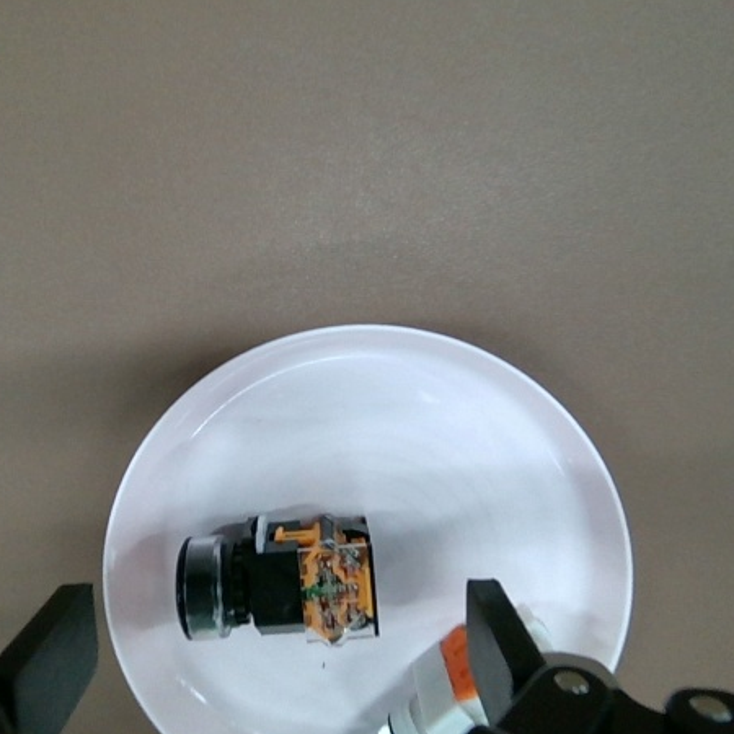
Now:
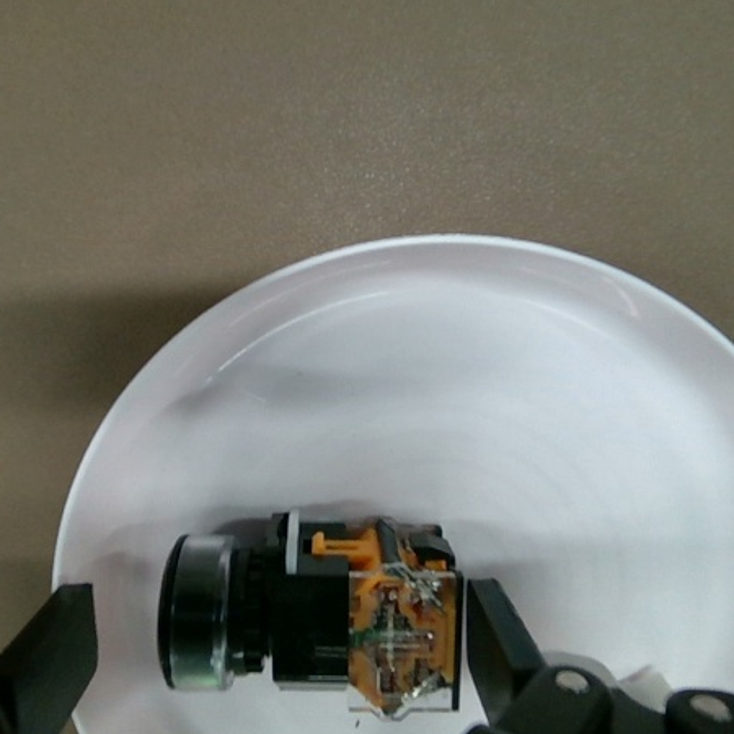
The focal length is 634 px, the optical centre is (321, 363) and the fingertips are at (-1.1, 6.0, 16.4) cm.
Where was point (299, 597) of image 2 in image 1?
[267, 569]
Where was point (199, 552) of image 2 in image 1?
[199, 547]
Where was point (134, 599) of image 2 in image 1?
[158, 583]
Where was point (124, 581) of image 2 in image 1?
[150, 571]
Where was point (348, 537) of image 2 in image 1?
[300, 529]
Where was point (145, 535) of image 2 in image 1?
[163, 539]
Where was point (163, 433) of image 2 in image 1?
[171, 468]
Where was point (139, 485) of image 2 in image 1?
[157, 505]
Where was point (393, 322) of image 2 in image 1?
[320, 380]
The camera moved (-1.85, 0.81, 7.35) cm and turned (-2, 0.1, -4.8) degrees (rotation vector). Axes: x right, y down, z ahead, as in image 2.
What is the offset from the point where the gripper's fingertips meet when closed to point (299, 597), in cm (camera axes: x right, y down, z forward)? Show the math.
Same point in image 1: (267, 569)
Lens distortion: small
Without the rotation = (267, 569) rotated by (2, -0.1, 4.8) degrees = (251, 540)
Shift in y = 540 − 597 = -57 px
Pixels from centre = 540 − 363 = 177 px
Depth = (focal length × move down − pixels from centre × move ahead) ÷ shift = (634 × 0.81 − 177 × 7.35) ÷ (-57) = (513.54 − 1300.95) ÷ (-57) = -787.41 ÷ (-57) = 13.8 cm
Right of the camera = (x − centre x) × depth ÷ focal length = (299 − 321) × 13.8 ÷ 634 = -0.5 cm
Down from the camera = (y − centre y) × depth ÷ focal length = (597 − 363) × 13.8 ÷ 634 = 5.1 cm
Offset = (right, down, depth) − fingertips = (-0.5, 5.1, 13.8) − (-1.1, 6.0, 16.4) = (0.6, -0.9, -2.6) cm
Between the fingers? maybe
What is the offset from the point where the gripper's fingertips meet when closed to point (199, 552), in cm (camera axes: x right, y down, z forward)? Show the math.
Same point in image 1: (199, 547)
Lens distortion: small
Without the rotation = (199, 547) rotated by (2, -0.1, 4.8) degrees = (185, 513)
Shift in y = 513 − 552 = -39 px
Pixels from centre = 513 − 363 = 150 px
Depth = (focal length × move down − pixels from centre × move ahead) ÷ shift = (634 × 0.81 − 150 × 7.35) ÷ (-39) = (513.54 − 1102.5) ÷ (-39) = -588.96 ÷ (-39) = 15.1 cm
Right of the camera = (x − centre x) × depth ÷ focal length = (199 − 321) × 15.1 ÷ 634 = -2.9 cm
Down from the camera = (y − centre y) × depth ÷ focal length = (552 − 363) × 15.1 ÷ 634 = 4.5 cm
Offset = (right, down, depth) − fingertips = (-2.9, 4.5, 15.1) − (-1.1, 6.0, 16.4) = (-1.8, -1.5, -1.3) cm
Between the fingers? maybe
